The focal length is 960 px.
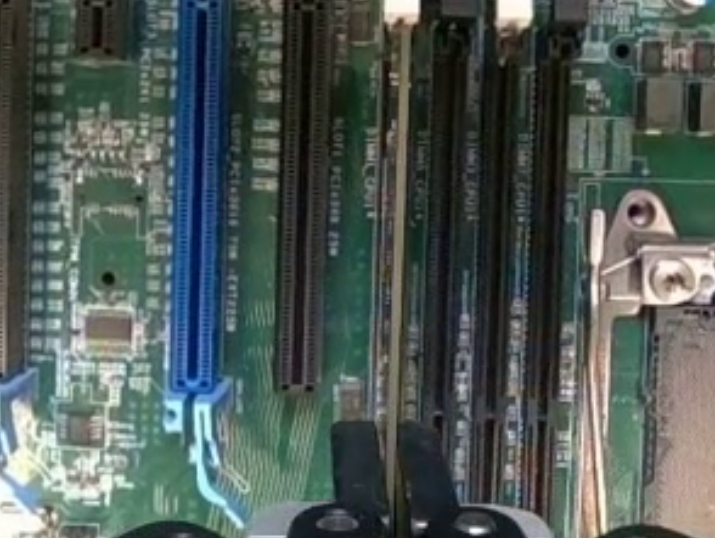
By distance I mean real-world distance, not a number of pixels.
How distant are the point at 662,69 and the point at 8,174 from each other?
0.435ft

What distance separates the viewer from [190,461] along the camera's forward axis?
202 millimetres

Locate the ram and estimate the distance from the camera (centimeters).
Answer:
(392, 271), 19.2 centimeters

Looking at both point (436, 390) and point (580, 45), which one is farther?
point (436, 390)

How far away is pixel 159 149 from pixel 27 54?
0.032 metres

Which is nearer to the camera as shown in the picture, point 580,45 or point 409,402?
point 580,45

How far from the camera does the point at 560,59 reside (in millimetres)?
180

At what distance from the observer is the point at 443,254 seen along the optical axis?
19.4cm

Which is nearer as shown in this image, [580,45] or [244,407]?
[580,45]

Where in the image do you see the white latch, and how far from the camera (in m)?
(400,3), 0.171 m

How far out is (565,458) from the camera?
0.656 ft

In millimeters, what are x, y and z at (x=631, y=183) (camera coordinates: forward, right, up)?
(194, 55, 17)

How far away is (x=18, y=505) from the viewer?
202 mm

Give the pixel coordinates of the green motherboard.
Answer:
(122,225)

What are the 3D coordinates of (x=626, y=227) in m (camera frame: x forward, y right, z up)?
(0.194, 0.054, 0.009)

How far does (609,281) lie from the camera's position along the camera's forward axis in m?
0.194

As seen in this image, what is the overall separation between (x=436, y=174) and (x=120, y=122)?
2.56 inches

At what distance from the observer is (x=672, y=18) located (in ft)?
0.621

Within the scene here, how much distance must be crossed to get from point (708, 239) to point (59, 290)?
0.433 ft

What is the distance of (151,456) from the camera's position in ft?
0.661
